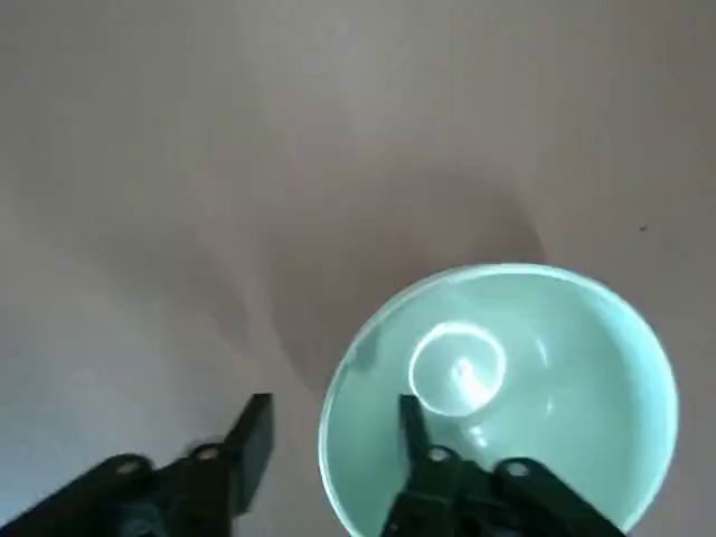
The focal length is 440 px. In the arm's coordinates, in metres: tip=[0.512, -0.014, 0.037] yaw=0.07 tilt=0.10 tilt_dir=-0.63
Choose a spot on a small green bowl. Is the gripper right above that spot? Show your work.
Small green bowl: pixel (536, 368)
Where the gripper would land: (337, 415)
Gap right in the picture: about 0.082 m
Gap up in the picture: about 0.008 m
Picture right, in the arm's axes = (cos(yaw), sin(yaw)) = (cos(0.07), sin(0.07)) = (0.998, 0.070)
Picture up, in the arm's axes = (-sin(yaw), cos(yaw)) = (-0.070, 0.998)
Move = gap right * picture right + gap up * picture up = 0.082 * (0.998, 0.070) + 0.008 * (-0.070, 0.998) = (0.081, 0.014) m
Target = tip + move = (0.512, -0.014) + (0.081, 0.014) = (0.593, 0.000) m
Length of the move = sqrt(0.081^2 + 0.014^2) = 0.082 m
Lined up (within 0.02 m)? 0.082 >= 0.02, so no
